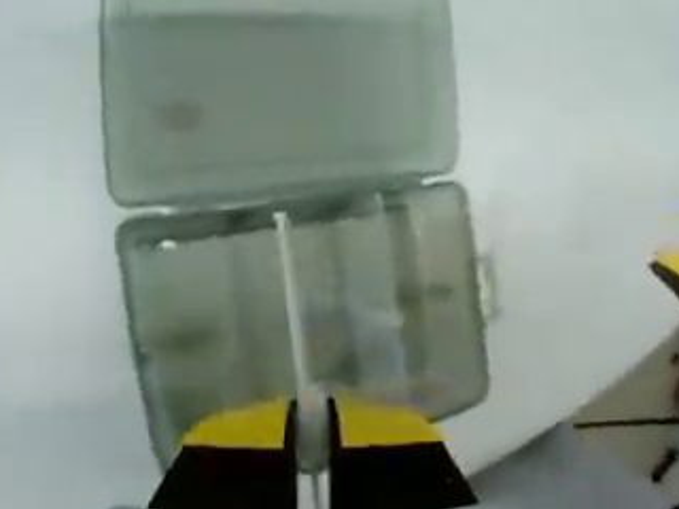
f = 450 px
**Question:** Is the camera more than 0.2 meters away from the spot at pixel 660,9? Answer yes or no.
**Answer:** Yes

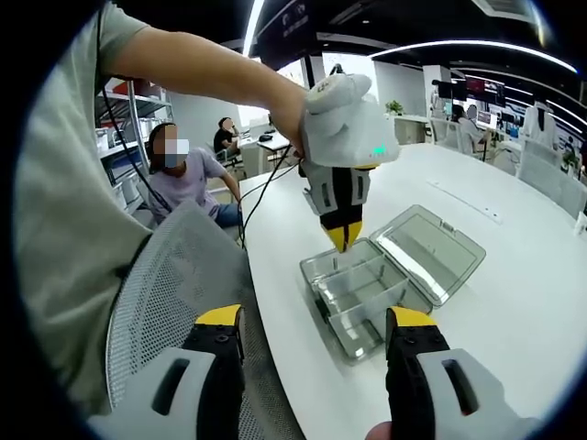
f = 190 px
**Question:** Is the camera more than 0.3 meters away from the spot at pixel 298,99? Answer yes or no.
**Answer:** No

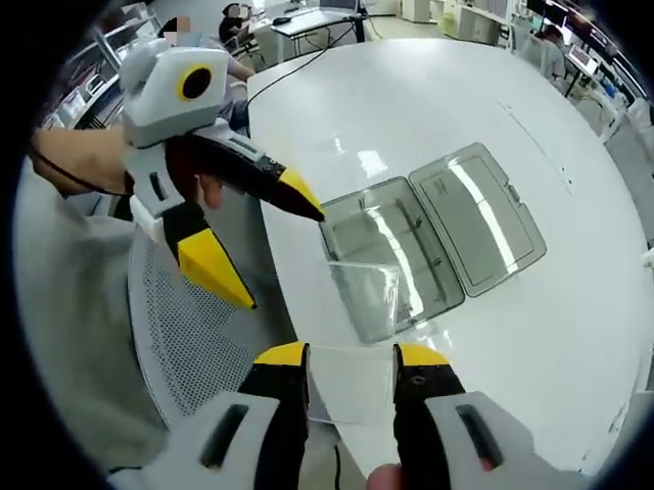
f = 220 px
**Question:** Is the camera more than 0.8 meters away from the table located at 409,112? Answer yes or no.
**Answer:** No

